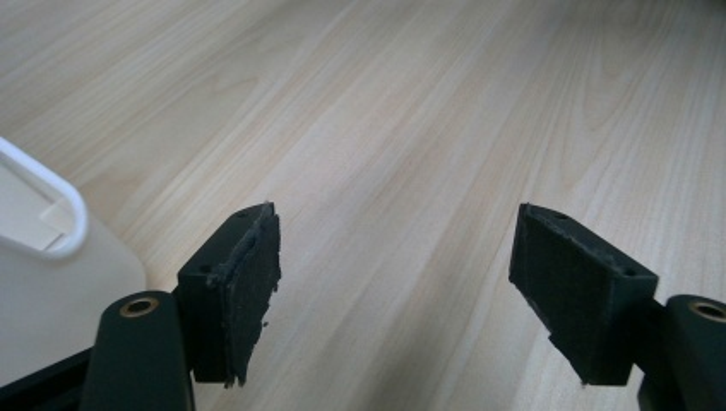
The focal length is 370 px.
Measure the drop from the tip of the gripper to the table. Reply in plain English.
The tool tip's height over the table is 39 millimetres.
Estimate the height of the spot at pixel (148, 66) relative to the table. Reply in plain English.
Relative to the table, the height of the spot at pixel (148, 66) is 0 millimetres.
